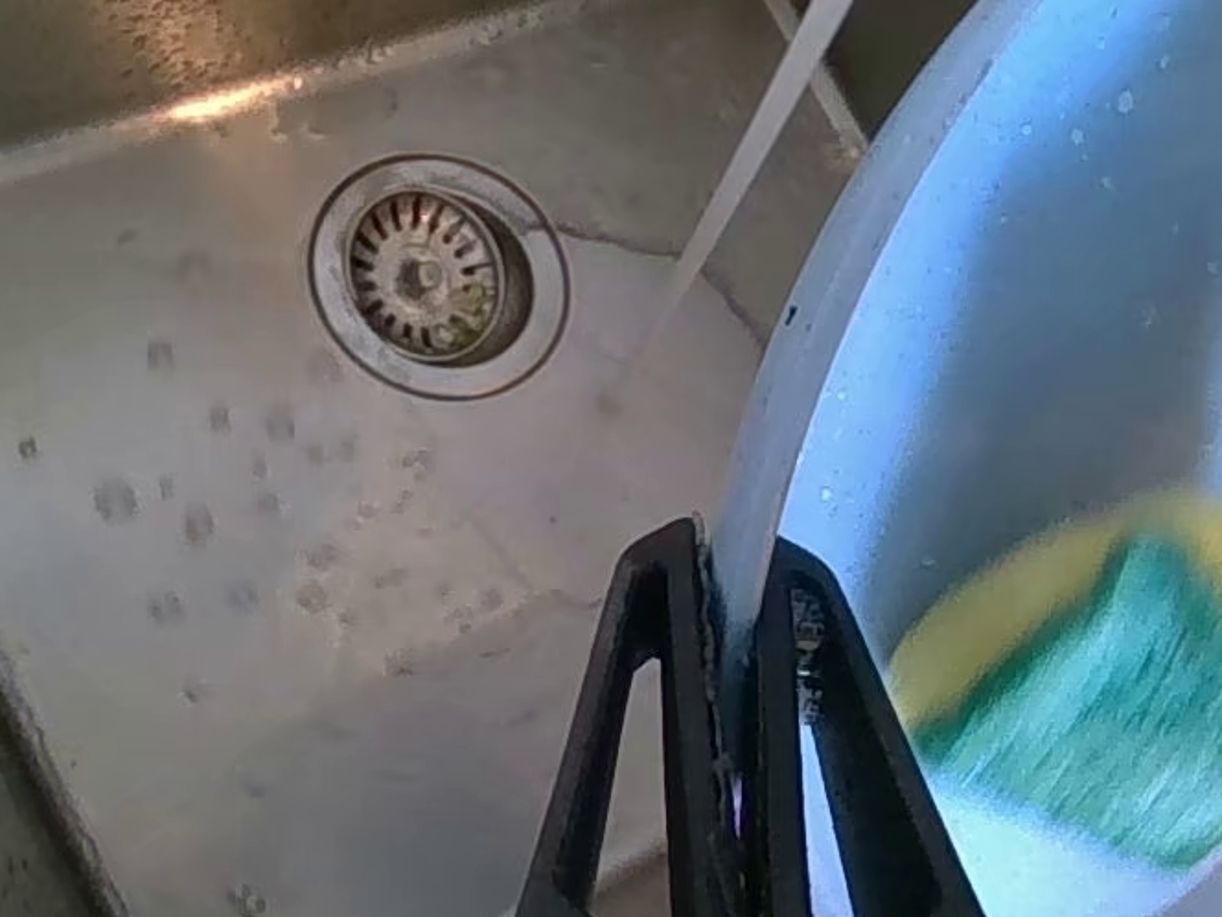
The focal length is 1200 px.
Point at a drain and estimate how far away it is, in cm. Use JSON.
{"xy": [437, 260], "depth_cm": 52.1}
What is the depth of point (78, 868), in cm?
43.5
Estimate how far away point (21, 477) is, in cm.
44.6
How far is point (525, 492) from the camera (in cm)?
52.3
